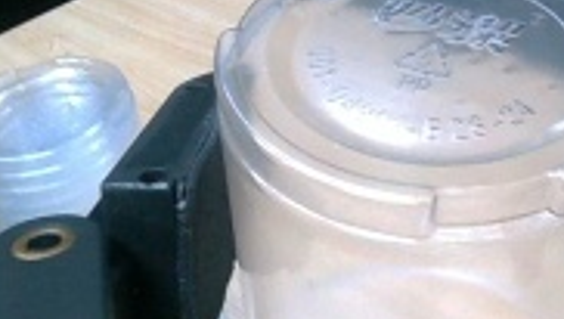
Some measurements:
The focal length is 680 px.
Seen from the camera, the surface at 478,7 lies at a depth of 8.0cm.
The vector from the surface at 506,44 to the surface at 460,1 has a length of 0.9cm.
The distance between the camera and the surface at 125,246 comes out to 7.3cm.
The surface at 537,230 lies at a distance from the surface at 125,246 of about 4.2cm.
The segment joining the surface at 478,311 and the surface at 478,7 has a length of 3.6cm.
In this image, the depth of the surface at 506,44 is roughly 7.5cm.
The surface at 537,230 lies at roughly 6.5cm from the camera.
